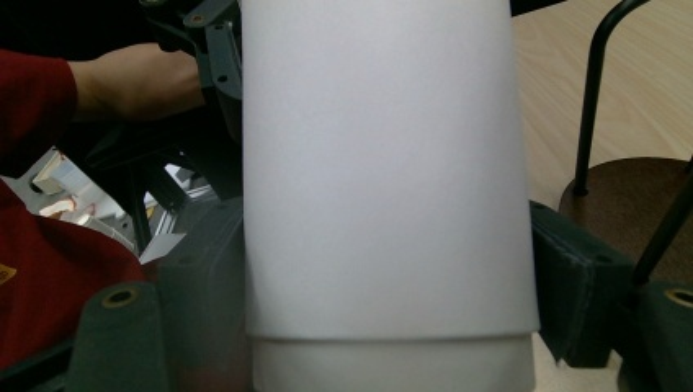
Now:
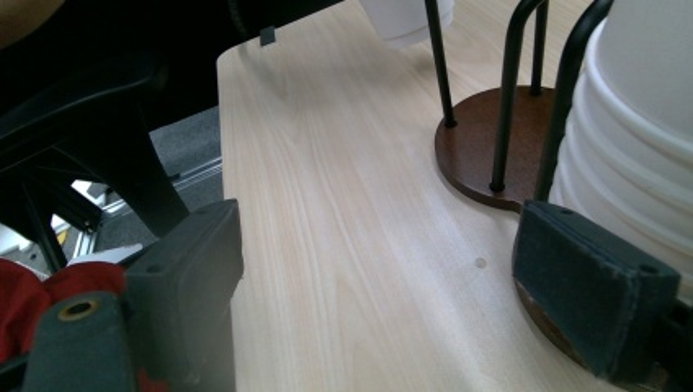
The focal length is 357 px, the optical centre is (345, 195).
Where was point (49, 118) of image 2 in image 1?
[175, 121]
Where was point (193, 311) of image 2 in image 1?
on the gripper
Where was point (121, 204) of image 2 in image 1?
[203, 191]
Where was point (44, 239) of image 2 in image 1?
[136, 212]
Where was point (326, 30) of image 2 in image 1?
hidden
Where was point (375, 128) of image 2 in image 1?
hidden
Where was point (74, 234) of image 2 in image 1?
[159, 211]
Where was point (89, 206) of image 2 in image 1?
[176, 189]
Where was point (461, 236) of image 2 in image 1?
hidden
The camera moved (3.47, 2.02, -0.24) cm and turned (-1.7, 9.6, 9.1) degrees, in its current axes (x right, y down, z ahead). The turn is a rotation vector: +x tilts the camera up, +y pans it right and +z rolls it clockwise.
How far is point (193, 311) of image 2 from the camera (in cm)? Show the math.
Same point in image 1: it moves with the camera, so can't triangulate
Depth ≈ 7.0 cm
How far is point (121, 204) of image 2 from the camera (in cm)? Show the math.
Same point in image 1: (203, 191)
Lens distortion: small
With the camera's turn undone = (203, 191) rotated by (1.7, -9.6, -9.1) degrees = (129, 209)
Parallax in x = 129 - 121 = 8 px, too small to triangulate
Depth ≈ 139.5 cm
